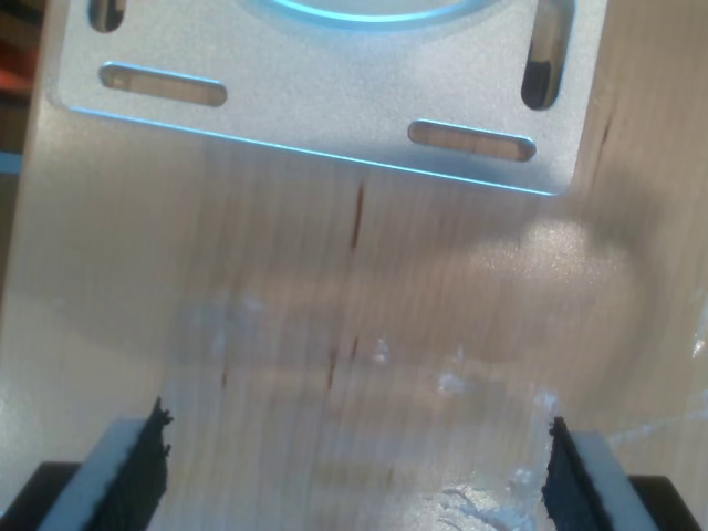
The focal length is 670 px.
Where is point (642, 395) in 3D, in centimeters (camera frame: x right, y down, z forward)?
(7.1, 3.4, 17.3)

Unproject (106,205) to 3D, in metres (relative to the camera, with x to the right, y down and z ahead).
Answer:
(-0.063, -0.014, 0.168)

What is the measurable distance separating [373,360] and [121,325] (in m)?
0.06

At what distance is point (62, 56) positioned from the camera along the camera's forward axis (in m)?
0.16

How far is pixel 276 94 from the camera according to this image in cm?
16.1

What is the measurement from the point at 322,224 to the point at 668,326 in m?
0.09

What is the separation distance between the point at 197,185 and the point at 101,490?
87mm

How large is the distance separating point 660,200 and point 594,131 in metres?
0.02

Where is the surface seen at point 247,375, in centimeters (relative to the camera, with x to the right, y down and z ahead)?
(-2.9, 2.9, 17.2)

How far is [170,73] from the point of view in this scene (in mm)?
160

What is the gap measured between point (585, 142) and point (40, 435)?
0.16 meters

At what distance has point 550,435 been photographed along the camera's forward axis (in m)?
0.17

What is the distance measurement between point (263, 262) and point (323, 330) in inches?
0.90

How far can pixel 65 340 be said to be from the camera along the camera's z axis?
0.17 meters

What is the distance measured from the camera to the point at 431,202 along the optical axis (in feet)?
0.55

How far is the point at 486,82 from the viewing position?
162 mm

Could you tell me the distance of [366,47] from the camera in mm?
160

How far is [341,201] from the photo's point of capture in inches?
6.61
